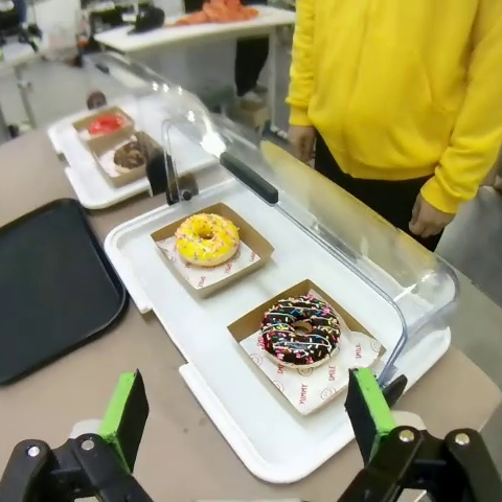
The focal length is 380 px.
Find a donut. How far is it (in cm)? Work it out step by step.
Pixel: (301, 329)
Edges: (261, 331), (340, 331)
Size in the image = 340 - 261 = 79 px
Real size ~ 9.3 cm
Depth = focal length * real size / size in the image = 380 * 9.3 / 79 = 44.7 cm
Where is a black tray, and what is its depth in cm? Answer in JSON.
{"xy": [43, 288], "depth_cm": 54.0}
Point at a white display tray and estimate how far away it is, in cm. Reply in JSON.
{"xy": [264, 429], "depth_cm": 38.6}
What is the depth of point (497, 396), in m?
0.399
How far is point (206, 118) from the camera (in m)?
0.484
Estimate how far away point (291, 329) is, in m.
0.443
